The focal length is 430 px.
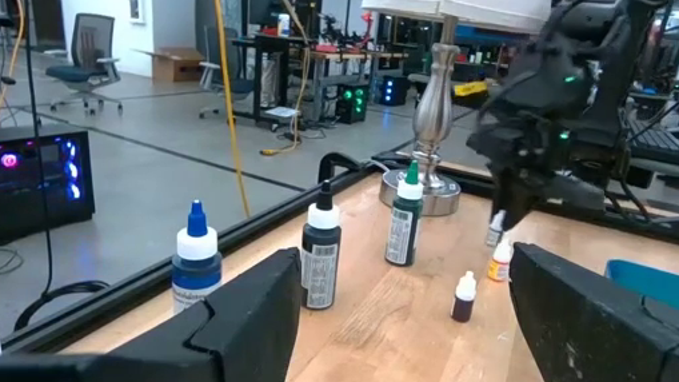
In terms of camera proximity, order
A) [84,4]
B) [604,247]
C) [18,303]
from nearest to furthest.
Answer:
1. [604,247]
2. [18,303]
3. [84,4]

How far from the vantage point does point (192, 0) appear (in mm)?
5771

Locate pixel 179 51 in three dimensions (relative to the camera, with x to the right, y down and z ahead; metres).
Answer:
(-2.112, -1.845, 5.770)

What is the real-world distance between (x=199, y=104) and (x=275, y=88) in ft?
3.55

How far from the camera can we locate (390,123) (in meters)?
5.13

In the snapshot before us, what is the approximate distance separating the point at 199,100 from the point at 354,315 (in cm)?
535.6

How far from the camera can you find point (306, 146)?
13.422ft

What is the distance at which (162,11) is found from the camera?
5.51 m

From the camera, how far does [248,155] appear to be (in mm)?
3661

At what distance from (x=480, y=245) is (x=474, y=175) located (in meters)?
0.26

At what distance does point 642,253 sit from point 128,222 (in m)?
2.38

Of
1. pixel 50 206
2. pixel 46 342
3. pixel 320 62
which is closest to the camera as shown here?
pixel 46 342

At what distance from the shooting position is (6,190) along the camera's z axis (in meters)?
2.10

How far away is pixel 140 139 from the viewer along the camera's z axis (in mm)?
3779

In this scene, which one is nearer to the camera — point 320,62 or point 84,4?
point 320,62

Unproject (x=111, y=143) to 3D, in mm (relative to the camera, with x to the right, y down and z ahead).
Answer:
(-1891, -394, 3666)

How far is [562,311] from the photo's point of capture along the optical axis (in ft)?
0.26

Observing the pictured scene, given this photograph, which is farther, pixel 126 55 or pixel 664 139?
pixel 126 55

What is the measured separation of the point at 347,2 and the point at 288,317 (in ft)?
18.31

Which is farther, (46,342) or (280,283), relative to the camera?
(46,342)

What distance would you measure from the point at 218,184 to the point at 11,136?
3.861 ft

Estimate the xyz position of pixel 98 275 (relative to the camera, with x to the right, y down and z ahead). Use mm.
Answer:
(-1021, 359, 1884)

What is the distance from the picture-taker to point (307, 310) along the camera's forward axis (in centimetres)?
40.0
